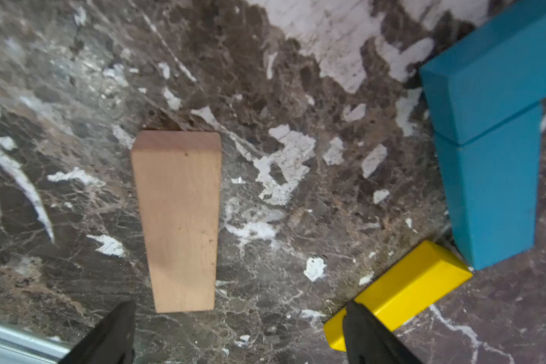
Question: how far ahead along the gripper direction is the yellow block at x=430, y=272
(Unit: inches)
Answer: In the pointing direction, the distance still to close between the jaws and the yellow block at x=430, y=272 is 1.6 inches.

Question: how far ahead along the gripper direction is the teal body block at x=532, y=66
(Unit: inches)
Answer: In the pointing direction, the distance still to close between the jaws and the teal body block at x=532, y=66 is 1.0 inches.

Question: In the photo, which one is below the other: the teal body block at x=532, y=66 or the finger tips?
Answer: The finger tips appear below the teal body block at x=532, y=66 in the photo.

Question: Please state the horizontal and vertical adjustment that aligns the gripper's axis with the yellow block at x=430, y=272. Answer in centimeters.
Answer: To line the gripper up with the yellow block at x=430, y=272 in its own frame, it should move 10.5 centimeters right and 2.2 centimeters down.

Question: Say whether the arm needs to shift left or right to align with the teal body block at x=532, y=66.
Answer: Aligning the TCP with the teal body block at x=532, y=66 requires a shift to the right.

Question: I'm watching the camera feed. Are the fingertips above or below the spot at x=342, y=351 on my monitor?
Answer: The fingertips appear above the spot at x=342, y=351 in the image.

